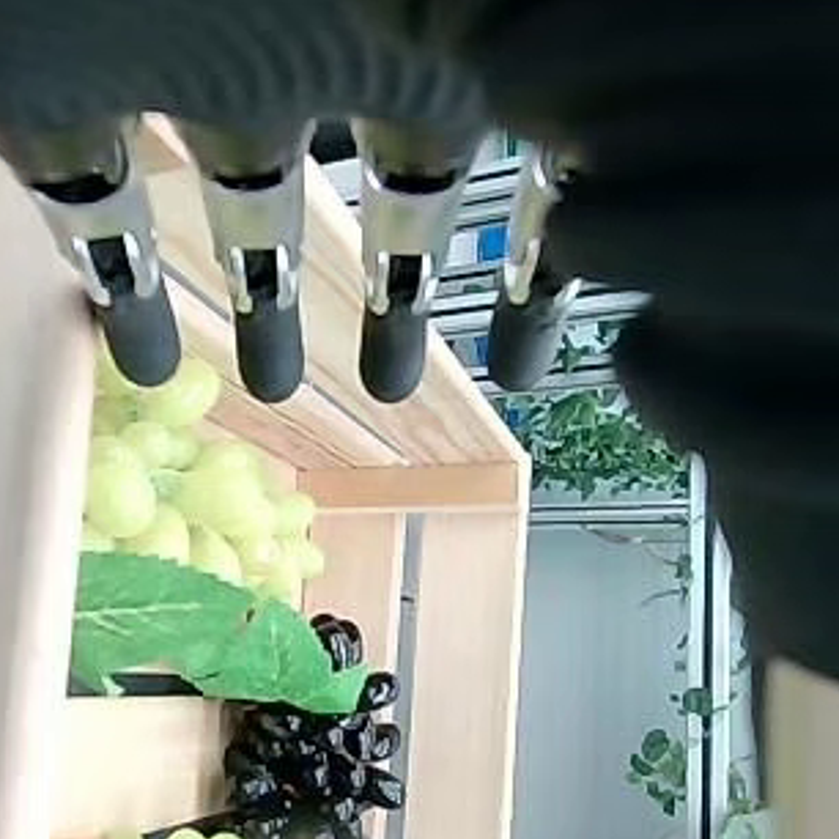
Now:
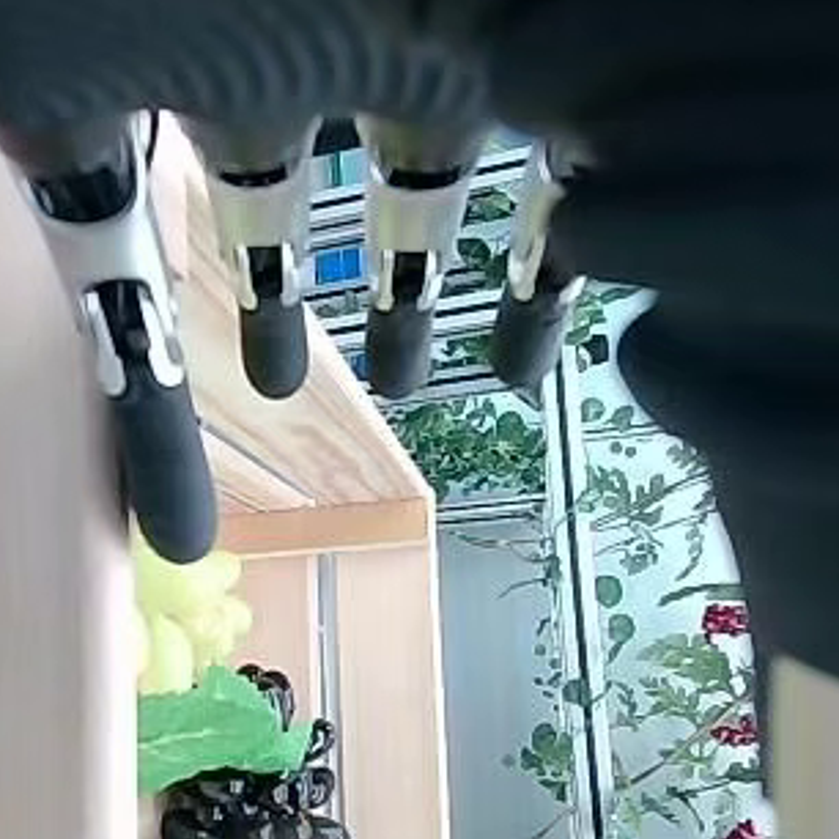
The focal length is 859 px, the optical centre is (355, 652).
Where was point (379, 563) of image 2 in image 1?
[466, 526]
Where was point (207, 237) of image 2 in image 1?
hidden
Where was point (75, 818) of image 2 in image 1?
[7, 629]
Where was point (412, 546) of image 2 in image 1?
[501, 512]
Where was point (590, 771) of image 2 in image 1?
[703, 786]
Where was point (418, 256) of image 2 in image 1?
on the gripper
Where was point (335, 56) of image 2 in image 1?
on the gripper
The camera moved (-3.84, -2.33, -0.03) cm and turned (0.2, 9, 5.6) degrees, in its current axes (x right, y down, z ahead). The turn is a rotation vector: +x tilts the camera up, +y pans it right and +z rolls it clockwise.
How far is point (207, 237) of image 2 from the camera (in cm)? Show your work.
In image 1: hidden, so can't triangulate
Depth by eye ≈ 19.0 cm
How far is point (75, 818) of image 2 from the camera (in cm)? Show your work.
In image 1: (7, 629)
Lens distortion: small
Without the rotation = (7, 629) rotated by (-0.2, -9, -5.6) degrees = (-163, 674)
Parallax in x = -163 - 75 = -238 px
Pixels from centre = -163 - 355 = -518 px
Depth = (focal length · move right - pixels from centre · move ahead) / parallax = (859 · (-3.84) - (-518) · (-0.03)) / (-238) = (-3298.56 - 15.54) / (-238) = -3314.1 / (-238) = 13.9 cm
